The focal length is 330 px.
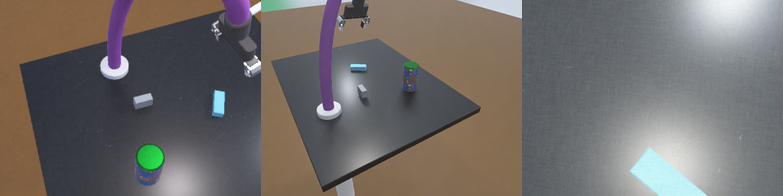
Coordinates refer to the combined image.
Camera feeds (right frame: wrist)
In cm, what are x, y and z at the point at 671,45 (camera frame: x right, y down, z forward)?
(2.1, -5.7, 36.4)

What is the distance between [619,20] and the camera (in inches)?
14.62

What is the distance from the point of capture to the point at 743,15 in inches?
14.44

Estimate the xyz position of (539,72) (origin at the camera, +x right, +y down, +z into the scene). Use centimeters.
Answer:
(-12.6, -2.9, 36.4)

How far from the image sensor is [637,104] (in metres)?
0.353

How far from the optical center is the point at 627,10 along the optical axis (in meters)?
0.373

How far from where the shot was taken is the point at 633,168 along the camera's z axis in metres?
0.319

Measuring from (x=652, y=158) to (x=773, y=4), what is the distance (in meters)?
0.212

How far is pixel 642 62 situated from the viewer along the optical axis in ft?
1.186

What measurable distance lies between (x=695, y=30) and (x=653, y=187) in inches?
6.80

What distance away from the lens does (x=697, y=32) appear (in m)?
0.365

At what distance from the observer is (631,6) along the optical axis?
374 millimetres
